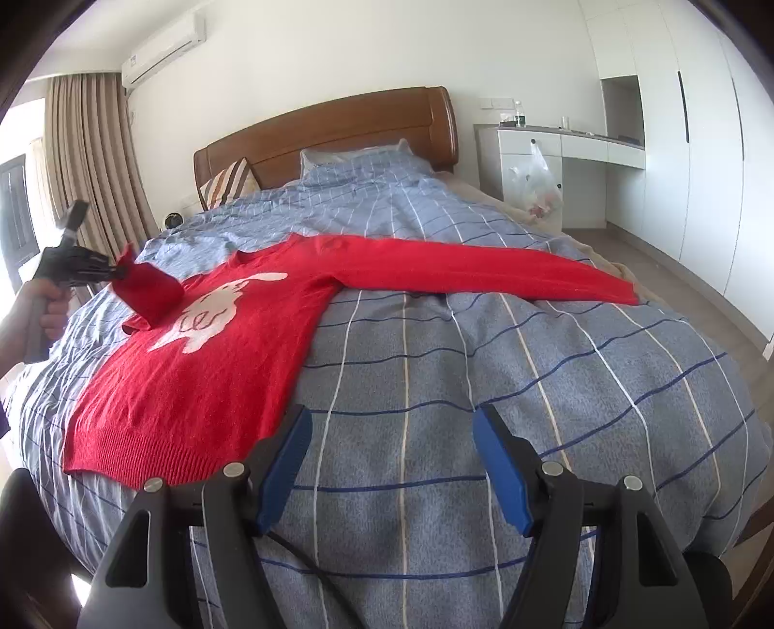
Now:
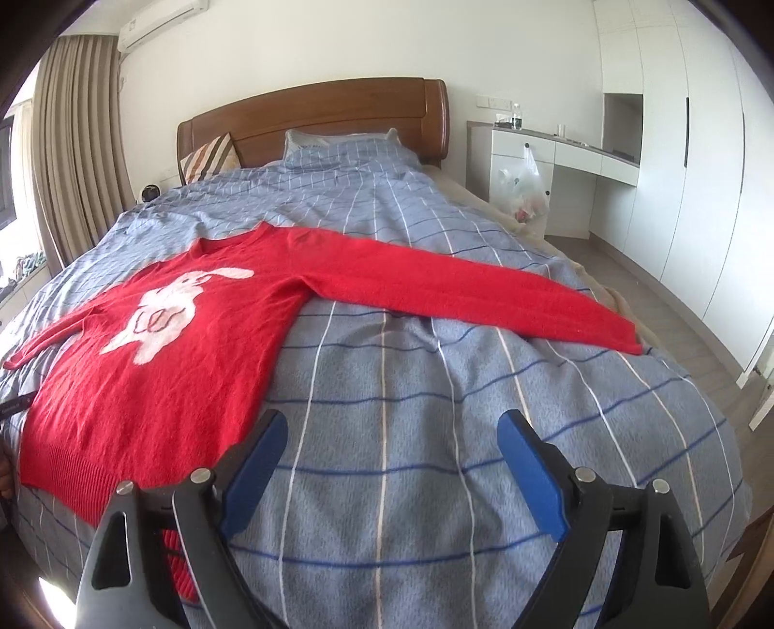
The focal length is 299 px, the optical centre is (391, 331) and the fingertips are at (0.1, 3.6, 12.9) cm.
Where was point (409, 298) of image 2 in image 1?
[426, 280]
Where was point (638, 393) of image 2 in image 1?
[631, 332]
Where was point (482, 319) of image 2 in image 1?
[489, 289]
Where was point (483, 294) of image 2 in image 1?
[490, 270]
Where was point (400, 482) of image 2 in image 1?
[420, 415]
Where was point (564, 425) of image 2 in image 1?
[562, 360]
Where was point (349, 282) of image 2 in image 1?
[373, 273]
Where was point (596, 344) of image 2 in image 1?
[593, 299]
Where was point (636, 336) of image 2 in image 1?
[634, 293]
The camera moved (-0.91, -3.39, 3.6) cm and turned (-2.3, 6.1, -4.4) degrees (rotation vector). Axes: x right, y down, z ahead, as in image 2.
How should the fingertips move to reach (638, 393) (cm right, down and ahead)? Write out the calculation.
Match in image 1: (631, 332)
Lens distortion: too large to triangulate
Depth by eye ≈ 14.0 cm
Right of the camera ≈ 16.0 cm
Down from the camera ≈ 4.0 cm
Offset = (right, down, depth) - fingertips = (16.0, 4.0, 14.0) - (0.1, 3.6, 12.9) = (15.9, 0.4, 1.1) cm
Between the fingers? no
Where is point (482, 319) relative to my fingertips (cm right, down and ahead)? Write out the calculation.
Match in image 1: (489, 289)
Lens distortion: small
Without the rotation = (489, 289) rotated by (2.3, -6.1, 4.4) degrees = (459, 284)
Parallax in y = 284 - 319 = -35 px
Pixels from centre = 284 - 331 = -47 px
Depth = (focal length · move down - pixels from centre · move ahead) / parallax = (299 · (-3.39) - (-47) · 3.6) / (-35) = (-1013.61 - (-169.2)) / (-35) = -844.41 / (-35) = 24.1 cm
Right of the camera ≈ 7.6 cm
Down from the camera ≈ -1.0 cm
Offset = (right, down, depth) - fingertips = (7.6, -1.0, 24.1) - (0.1, 3.6, 12.9) = (7.5, -4.6, 11.2) cm
Between the fingers? no
